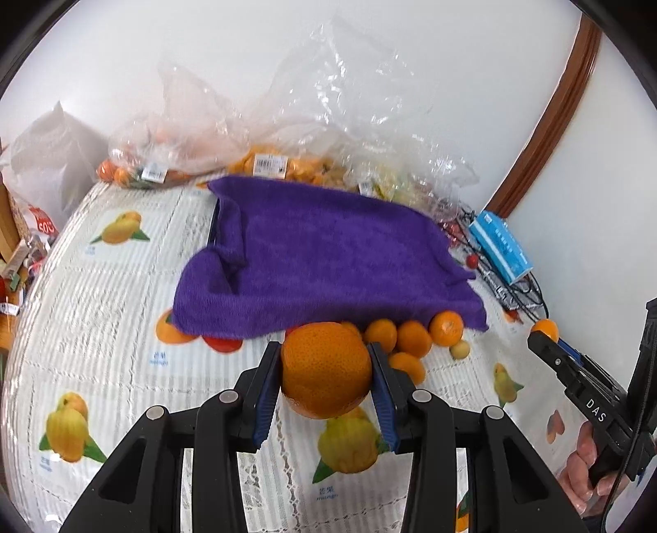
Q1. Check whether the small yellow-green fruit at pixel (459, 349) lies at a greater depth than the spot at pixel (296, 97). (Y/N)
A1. Y

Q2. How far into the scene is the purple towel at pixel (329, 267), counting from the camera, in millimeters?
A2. 293 millimeters from the camera.

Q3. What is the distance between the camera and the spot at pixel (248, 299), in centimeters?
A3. The camera is 19.2 centimeters from the spot at pixel (248, 299).

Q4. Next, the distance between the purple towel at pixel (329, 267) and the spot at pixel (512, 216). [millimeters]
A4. Somewhere around 653 millimeters.

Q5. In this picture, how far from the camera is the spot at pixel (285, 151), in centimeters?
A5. Maybe 35.0 centimeters.

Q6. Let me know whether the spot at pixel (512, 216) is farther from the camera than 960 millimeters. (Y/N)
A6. N

